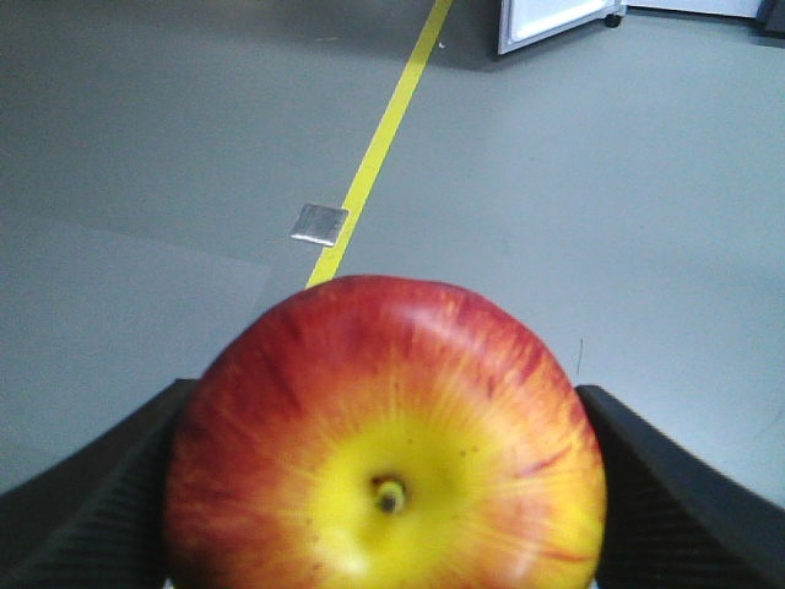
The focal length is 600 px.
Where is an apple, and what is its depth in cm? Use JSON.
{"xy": [388, 436], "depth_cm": 9.6}
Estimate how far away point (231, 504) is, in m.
0.092
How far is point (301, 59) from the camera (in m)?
1.832
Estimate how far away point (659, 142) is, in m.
1.497
